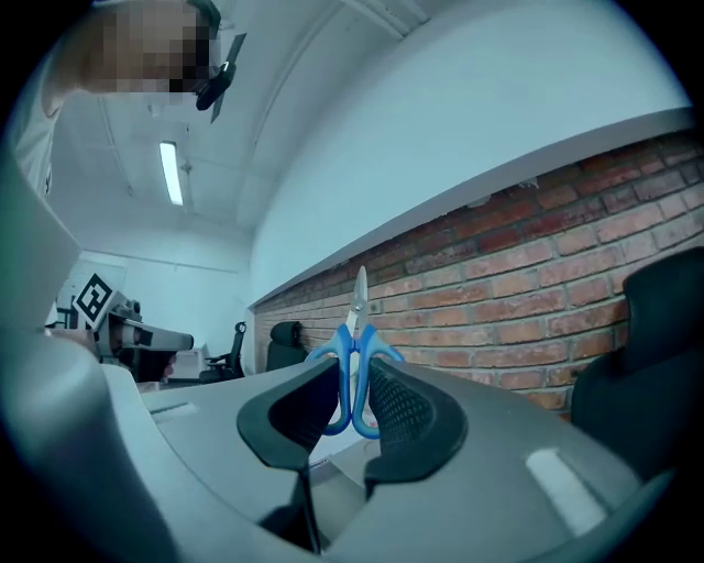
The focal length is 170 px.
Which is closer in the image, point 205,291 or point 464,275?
point 464,275

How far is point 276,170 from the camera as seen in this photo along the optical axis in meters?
1.872

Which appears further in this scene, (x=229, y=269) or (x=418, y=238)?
(x=229, y=269)

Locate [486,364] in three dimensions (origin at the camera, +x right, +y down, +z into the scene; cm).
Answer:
(33.5, 21.7, 32.3)

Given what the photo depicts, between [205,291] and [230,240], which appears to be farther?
[230,240]

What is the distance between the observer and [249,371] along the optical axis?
2.510 meters

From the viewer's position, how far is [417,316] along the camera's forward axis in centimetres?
49.8

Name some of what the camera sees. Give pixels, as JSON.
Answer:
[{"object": "blue handles", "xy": [354, 353]}]

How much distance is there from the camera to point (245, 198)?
7.351 ft

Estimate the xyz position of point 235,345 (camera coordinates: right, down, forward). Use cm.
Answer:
(-158.3, 91.2, 187.5)

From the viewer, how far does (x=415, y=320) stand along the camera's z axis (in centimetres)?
50.3

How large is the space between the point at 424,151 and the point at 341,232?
396 millimetres

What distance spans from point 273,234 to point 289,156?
105.7 centimetres

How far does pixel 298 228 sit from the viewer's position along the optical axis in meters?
1.013

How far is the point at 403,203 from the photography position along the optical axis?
423 mm

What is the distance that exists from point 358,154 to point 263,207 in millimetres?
2514

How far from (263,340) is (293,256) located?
1.691 m

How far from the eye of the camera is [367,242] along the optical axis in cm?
58.5
